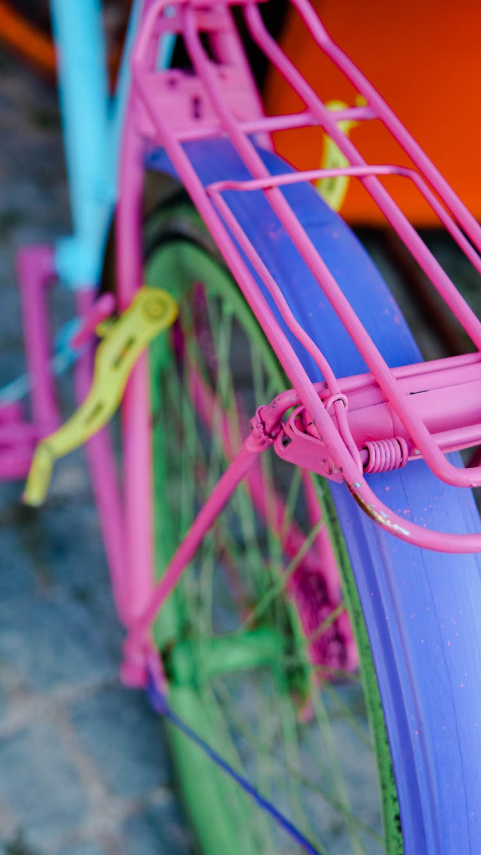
Q1. Estimate the distance from the camera to the pink painted metal tube located at (136, 381). (Unit: centimeters) Use a full sentence.
A1. The estimated depth of the pink painted metal tube located at (136, 381) from the camera is 70.3 cm.

Q2. How far does the yellow plastic part located at (103, 383) lie from the point of view of this shot in centimeters? Use a full sentence.
A2. The yellow plastic part located at (103, 383) appears at a camera distance of 66.2 cm.

